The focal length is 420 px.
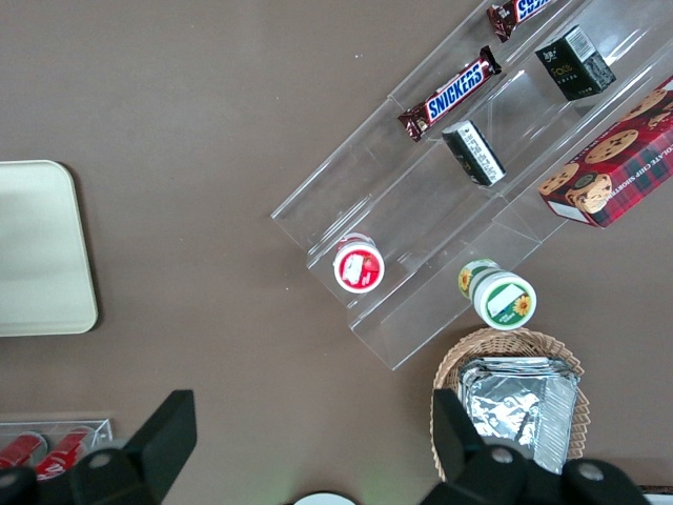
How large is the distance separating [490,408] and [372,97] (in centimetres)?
45.1

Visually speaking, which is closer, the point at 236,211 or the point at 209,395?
the point at 236,211

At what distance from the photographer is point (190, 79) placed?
542 millimetres

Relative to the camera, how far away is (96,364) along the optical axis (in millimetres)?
639

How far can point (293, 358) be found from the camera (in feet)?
2.084

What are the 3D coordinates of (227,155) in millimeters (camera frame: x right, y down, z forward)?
(-156, -128, 565)

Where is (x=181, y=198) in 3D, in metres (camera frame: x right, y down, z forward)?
(-0.223, -0.071, 0.578)

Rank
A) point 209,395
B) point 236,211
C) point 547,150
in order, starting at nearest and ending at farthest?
1. point 547,150
2. point 236,211
3. point 209,395

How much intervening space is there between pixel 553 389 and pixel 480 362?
0.098m

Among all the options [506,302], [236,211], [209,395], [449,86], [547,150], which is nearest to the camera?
[506,302]

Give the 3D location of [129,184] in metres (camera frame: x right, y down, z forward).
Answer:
(-0.291, -0.089, 0.574)

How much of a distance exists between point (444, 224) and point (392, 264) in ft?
0.303

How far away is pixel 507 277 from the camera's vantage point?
0.372 meters

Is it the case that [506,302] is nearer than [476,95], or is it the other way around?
[506,302]

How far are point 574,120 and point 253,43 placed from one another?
1.388 feet

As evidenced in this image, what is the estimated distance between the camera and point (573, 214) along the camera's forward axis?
39.8cm

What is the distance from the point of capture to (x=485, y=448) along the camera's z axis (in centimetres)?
10.4

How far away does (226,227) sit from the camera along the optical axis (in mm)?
589

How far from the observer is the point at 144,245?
0.593 meters

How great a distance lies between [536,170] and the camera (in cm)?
51.9

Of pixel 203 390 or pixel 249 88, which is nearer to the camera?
pixel 249 88

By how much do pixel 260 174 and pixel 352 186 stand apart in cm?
12.8

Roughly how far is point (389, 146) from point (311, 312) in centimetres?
26.4
